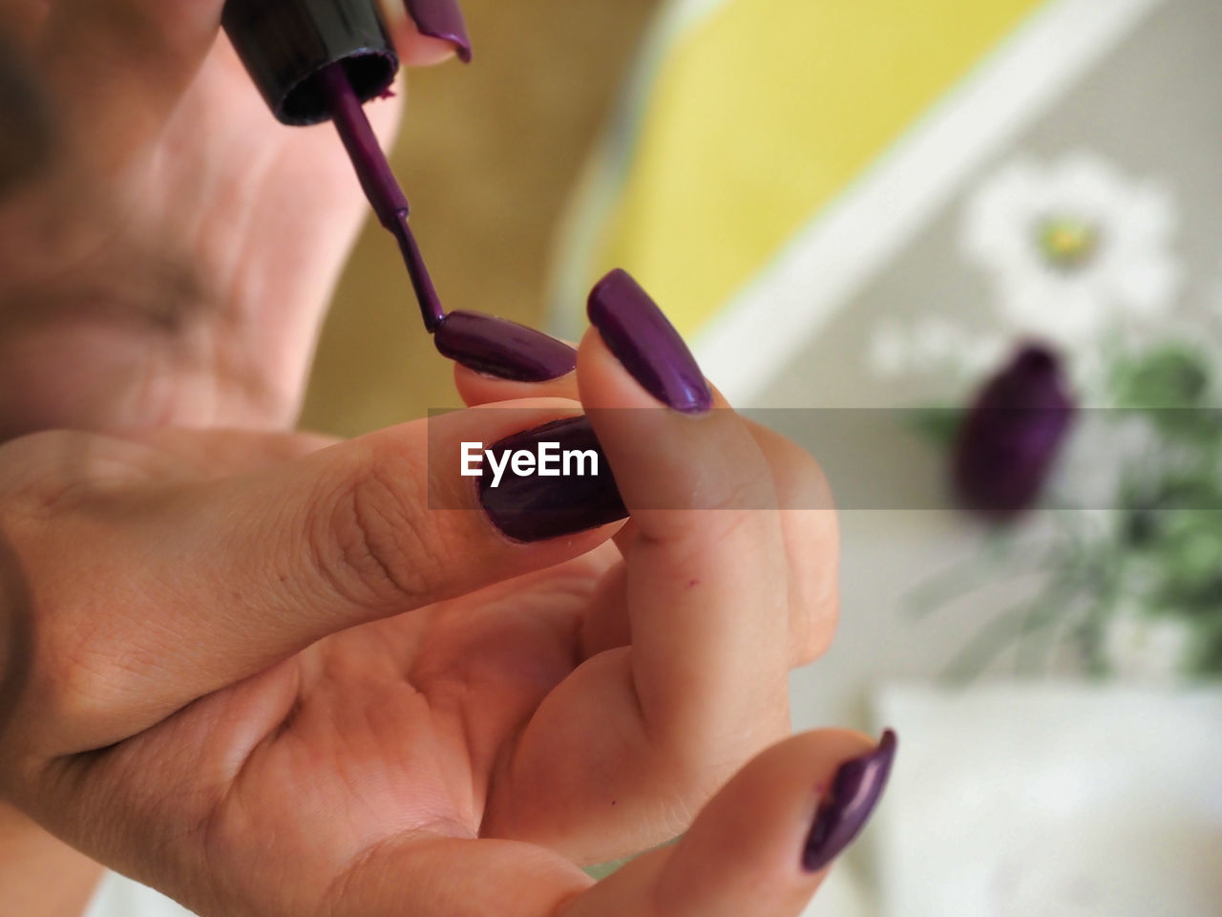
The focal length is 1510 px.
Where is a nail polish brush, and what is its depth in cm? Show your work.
Location: (378, 182)
Edges: (328, 65), (439, 324)
Apparent span = √((439 - 328)² + (324 - 65)²) = 282 px
True span ≈ 2.9 cm
Distance = focal length · true span / apparent span = 1510 · 2.9 / 282 = 15.5 cm
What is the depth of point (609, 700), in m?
0.141
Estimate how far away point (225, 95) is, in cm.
20.1
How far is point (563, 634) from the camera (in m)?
0.158
